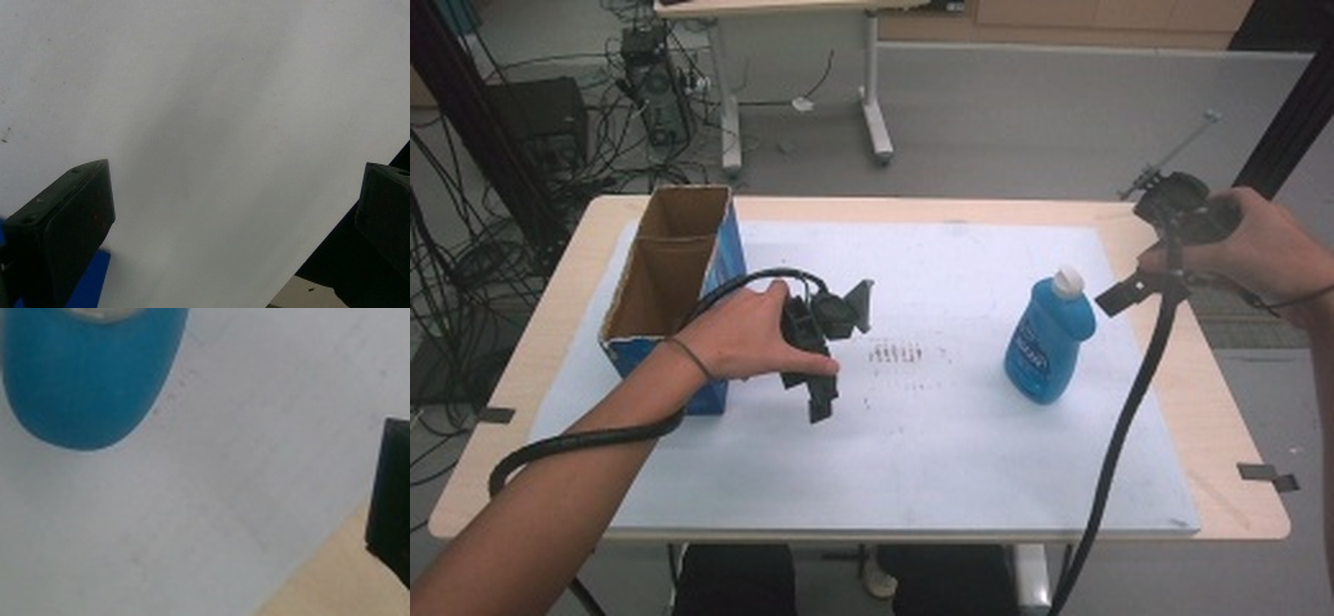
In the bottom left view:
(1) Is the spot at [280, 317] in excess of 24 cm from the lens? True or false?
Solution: true
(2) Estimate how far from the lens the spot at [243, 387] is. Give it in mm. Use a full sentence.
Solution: Measured from the camera, the spot at [243, 387] is 338 mm away.
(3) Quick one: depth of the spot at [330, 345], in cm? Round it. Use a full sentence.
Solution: The spot at [330, 345] appears at a camera distance of 34 cm.
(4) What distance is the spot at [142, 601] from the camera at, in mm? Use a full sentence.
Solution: The spot at [142, 601] sits 343 mm from the camera.
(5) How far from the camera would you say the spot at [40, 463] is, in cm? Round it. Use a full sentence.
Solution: From the lens, the spot at [40, 463] is about 32 cm away.
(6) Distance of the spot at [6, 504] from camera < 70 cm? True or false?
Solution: true
